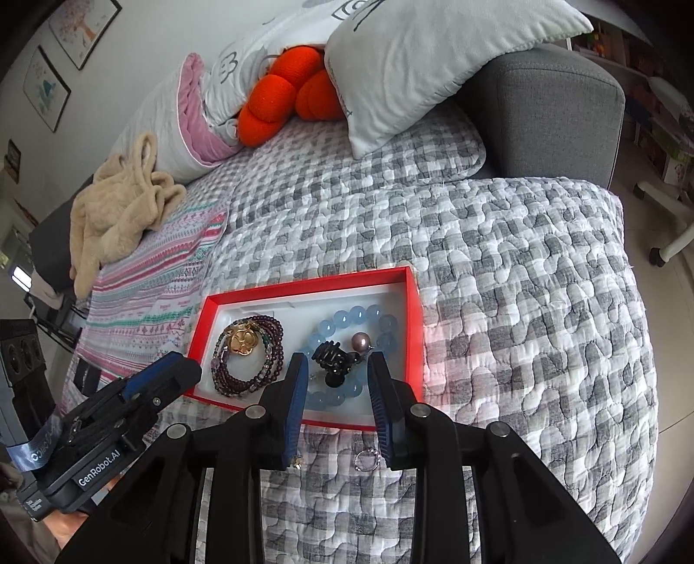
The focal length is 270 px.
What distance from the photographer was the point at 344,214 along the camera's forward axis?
0.293 m

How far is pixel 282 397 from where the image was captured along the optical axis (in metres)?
0.086

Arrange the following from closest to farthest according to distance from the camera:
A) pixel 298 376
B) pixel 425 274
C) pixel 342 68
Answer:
pixel 298 376, pixel 425 274, pixel 342 68

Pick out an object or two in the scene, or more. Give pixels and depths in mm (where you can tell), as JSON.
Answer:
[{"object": "beige garment", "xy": [118, 218], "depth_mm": 706}, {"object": "blue bracelet", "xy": [348, 319]}, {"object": "silver ring", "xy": [367, 460]}]

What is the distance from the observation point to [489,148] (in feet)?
0.901

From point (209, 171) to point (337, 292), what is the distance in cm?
81.6

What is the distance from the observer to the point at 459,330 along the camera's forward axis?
0.581 feet

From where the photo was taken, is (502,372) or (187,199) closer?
(502,372)

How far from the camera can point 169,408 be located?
0.254 meters

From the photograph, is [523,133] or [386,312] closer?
[386,312]

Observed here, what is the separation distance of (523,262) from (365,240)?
15.0 centimetres

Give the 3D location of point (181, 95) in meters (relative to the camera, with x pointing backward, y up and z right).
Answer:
(-0.583, 0.655, -0.524)

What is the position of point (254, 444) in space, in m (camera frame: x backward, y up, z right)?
(-0.065, -0.044, -0.024)

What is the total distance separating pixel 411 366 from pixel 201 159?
33.95 inches

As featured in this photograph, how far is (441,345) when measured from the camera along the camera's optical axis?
177mm

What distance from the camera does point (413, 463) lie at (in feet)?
0.207

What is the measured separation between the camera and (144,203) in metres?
0.583

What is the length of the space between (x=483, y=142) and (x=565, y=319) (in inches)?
10.75
